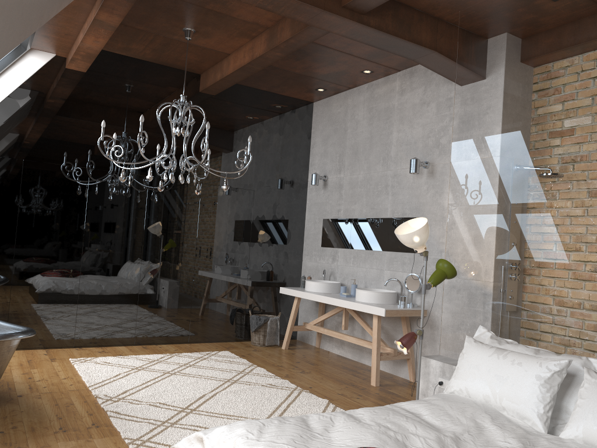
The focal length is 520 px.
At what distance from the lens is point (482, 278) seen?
12.9 feet

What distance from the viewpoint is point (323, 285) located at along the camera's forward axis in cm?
615

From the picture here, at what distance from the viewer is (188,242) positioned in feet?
21.0

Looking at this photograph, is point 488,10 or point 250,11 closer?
point 488,10

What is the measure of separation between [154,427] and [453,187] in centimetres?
290

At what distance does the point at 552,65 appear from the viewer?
11.8 feet

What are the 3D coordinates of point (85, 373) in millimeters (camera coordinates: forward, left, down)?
(4705, 1939, 1355)

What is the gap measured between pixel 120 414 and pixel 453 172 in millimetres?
3160

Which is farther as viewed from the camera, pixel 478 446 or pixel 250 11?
pixel 250 11

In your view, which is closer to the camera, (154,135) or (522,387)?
(522,387)

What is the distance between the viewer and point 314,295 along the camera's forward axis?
5945 millimetres

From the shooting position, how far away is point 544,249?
352 centimetres

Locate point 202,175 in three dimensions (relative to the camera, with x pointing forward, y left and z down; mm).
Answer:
(6506, 1207, -605)

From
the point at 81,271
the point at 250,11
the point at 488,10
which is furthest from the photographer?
the point at 81,271

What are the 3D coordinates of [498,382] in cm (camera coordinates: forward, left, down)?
(303, -117, 93)

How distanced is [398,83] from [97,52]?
322 cm

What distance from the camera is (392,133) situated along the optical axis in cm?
589

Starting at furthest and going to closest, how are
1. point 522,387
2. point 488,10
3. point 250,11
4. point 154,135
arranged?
point 154,135
point 250,11
point 488,10
point 522,387

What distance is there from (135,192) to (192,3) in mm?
2396

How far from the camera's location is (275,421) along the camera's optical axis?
8.54 feet

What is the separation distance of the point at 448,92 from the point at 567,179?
2093mm

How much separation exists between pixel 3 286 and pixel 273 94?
400 centimetres

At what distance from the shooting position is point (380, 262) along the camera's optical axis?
5.88 m
